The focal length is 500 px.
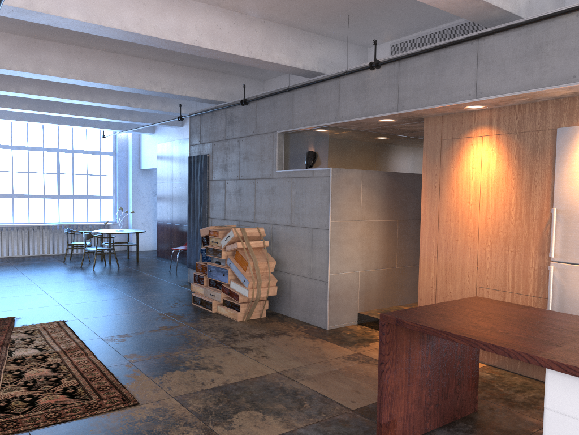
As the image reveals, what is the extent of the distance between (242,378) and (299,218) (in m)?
2.82

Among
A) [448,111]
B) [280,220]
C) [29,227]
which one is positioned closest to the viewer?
[448,111]

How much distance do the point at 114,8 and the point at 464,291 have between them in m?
4.79

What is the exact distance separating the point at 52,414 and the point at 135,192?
1202cm

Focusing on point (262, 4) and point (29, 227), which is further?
point (29, 227)

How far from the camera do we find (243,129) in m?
8.25

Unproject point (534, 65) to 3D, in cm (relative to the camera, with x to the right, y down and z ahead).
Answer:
(194, -141, 435)

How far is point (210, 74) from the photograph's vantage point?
8947 millimetres

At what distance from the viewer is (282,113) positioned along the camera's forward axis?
7360mm

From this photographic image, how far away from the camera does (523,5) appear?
4.68 metres

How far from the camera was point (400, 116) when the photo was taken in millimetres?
5883

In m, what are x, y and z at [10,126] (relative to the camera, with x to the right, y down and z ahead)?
(-8.13, -2.75, 13.54)

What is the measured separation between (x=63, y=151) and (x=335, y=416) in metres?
13.2

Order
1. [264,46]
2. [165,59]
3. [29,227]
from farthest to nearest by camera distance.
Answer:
[29,227]
[165,59]
[264,46]

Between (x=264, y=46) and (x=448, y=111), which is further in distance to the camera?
(x=264, y=46)

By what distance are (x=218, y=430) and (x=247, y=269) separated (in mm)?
3340

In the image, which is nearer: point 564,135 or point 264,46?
point 564,135

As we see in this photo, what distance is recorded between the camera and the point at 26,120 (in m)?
12.3

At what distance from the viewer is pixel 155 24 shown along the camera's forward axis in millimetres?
5470

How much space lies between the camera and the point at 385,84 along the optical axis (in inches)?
226

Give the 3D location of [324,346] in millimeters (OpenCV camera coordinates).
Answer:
(160, 1393, 5898)

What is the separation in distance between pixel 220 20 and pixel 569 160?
4128mm

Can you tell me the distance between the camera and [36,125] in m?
13.9
